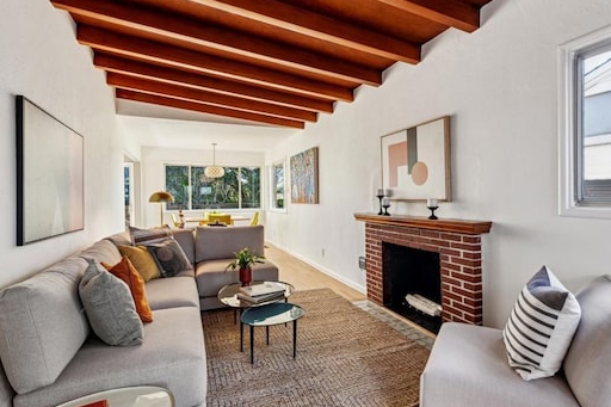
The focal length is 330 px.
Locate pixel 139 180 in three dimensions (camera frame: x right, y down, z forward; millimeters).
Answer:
(-4035, -564, 8157)

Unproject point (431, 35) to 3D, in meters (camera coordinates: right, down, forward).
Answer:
(1.11, -1.48, 2.85)

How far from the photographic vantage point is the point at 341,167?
4.57 metres

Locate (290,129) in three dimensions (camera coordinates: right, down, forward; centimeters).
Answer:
(-27, -139, 618)

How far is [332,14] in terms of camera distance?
8.44ft

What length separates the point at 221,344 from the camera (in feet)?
9.04

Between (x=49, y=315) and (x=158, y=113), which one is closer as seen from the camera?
(x=49, y=315)

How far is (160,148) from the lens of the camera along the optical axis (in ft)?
27.6

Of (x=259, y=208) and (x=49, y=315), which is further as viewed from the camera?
(x=259, y=208)

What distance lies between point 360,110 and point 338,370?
2922mm

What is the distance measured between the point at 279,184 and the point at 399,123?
504 centimetres

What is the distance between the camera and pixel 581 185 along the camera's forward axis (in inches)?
75.1

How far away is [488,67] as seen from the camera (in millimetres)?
2386

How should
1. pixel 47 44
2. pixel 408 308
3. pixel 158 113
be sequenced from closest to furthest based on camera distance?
pixel 47 44 → pixel 408 308 → pixel 158 113

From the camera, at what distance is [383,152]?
140 inches

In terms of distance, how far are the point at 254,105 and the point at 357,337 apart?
3.34 metres

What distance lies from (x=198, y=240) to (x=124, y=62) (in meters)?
2.12

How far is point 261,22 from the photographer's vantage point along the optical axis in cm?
259

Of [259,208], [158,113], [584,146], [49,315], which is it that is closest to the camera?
[49,315]

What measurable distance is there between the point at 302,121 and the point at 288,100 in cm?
123

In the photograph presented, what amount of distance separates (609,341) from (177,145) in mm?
8266

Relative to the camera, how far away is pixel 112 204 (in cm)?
443

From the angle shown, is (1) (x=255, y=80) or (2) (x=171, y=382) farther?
(1) (x=255, y=80)
